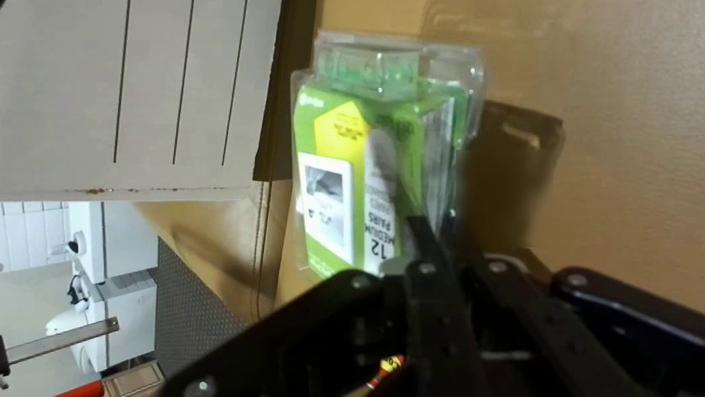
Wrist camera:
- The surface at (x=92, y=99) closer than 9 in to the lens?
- no
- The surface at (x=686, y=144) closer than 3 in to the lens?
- no
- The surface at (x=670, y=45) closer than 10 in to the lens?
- yes
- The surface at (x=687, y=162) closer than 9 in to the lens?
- yes
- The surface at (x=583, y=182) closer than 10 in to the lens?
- yes
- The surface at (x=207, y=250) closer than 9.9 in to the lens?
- no
